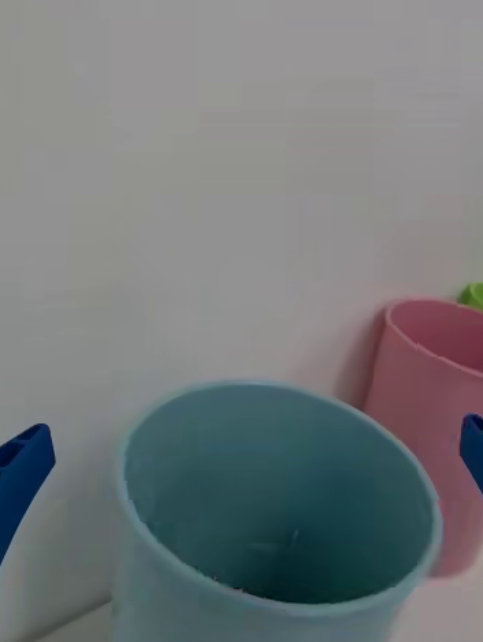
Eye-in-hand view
From the camera's point of view, is the pink bin at (x=461, y=391) more than 90 centimetres away?
Options: Yes | No
Answer: No
The surface at (x=92, y=71): how much farther than the light blue bin at (x=266, y=609)?
Options: 6.5 centimetres | 3.1 centimetres | 0.7 centimetres | 1.5 centimetres
Answer: 6.5 centimetres
Please report the distance between the lens and the surface at (x=397, y=114).
Options: 43.7 centimetres | 28.0 centimetres
Answer: 43.7 centimetres
What's the distance to the surface at (x=423, y=85) from the camera position?
Options: 44.5 centimetres | 76.1 centimetres
Answer: 44.5 centimetres
